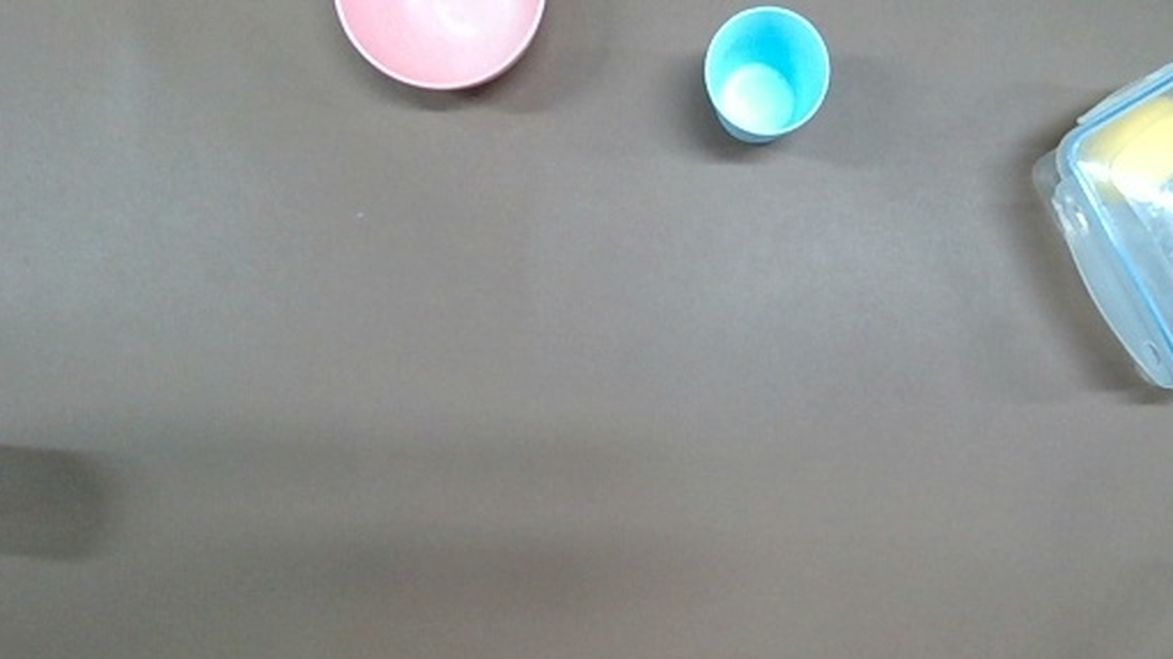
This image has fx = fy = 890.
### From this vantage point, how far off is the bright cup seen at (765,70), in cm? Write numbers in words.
sixty-one centimetres

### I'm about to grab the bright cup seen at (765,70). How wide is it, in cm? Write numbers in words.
eight centimetres

